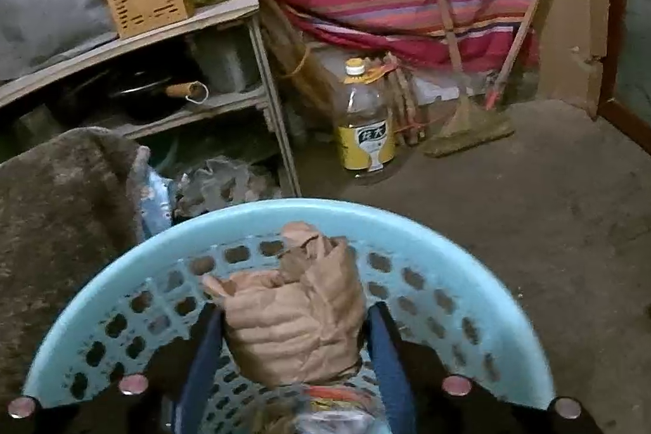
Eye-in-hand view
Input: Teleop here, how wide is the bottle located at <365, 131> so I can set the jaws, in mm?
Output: 147mm.
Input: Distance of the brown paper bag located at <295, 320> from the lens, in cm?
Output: 11.3cm.
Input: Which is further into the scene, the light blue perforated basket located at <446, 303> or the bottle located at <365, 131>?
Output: The bottle.
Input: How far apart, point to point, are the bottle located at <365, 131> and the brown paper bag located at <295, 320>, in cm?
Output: 91.8cm.
